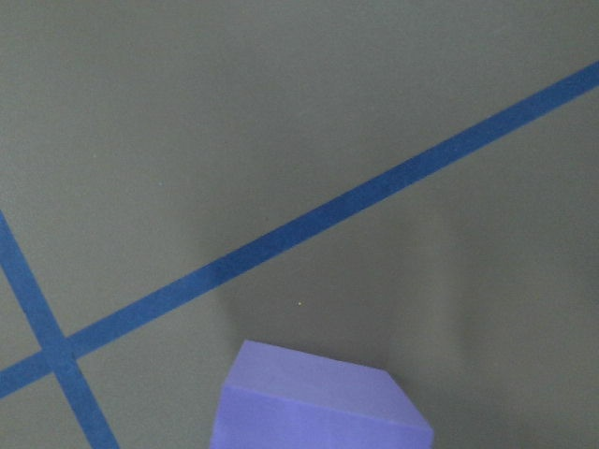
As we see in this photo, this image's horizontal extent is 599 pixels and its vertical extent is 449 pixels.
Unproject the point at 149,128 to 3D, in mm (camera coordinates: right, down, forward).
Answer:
(-63, -41, 183)

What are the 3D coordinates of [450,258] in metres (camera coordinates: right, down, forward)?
(0.065, 0.014, 0.186)

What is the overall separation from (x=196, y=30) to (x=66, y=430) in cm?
17.5

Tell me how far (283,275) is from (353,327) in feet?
0.121

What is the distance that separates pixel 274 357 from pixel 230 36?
13.5cm

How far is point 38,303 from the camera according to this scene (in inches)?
7.00

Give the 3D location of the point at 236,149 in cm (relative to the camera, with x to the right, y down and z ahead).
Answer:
(-2.7, -3.3, 18.4)

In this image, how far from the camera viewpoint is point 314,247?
0.602 ft

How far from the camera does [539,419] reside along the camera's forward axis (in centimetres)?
18.4

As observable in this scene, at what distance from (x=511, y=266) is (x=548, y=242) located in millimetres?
20

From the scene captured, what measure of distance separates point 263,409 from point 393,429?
0.036 m

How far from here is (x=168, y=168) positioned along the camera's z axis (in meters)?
0.183

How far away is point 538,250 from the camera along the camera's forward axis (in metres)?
0.188

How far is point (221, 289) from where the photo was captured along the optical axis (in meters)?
0.181

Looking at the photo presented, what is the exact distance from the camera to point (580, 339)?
0.612 feet

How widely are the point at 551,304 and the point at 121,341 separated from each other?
0.599ft

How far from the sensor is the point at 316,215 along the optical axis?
184mm

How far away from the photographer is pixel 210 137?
0.184m
